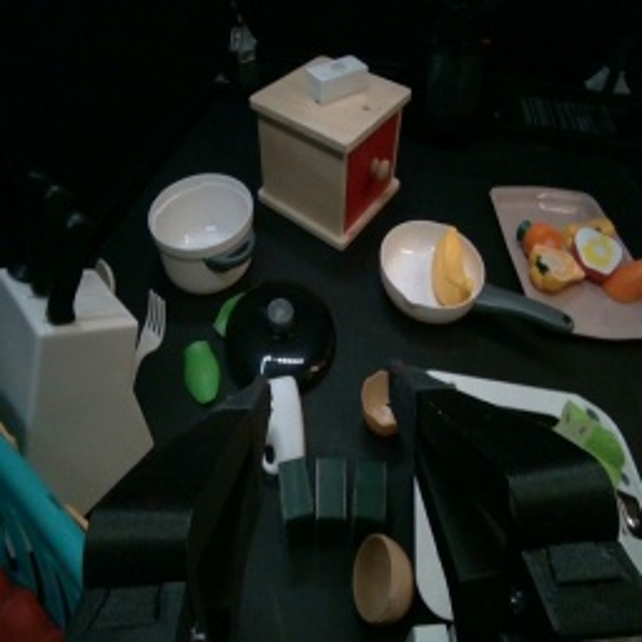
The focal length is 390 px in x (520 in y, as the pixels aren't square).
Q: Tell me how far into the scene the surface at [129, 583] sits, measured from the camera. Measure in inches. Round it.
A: 3in
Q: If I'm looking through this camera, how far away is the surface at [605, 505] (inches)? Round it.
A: 3in
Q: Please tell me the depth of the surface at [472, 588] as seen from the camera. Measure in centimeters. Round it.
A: 10cm
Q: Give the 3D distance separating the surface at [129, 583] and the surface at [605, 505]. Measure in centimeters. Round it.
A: 9cm
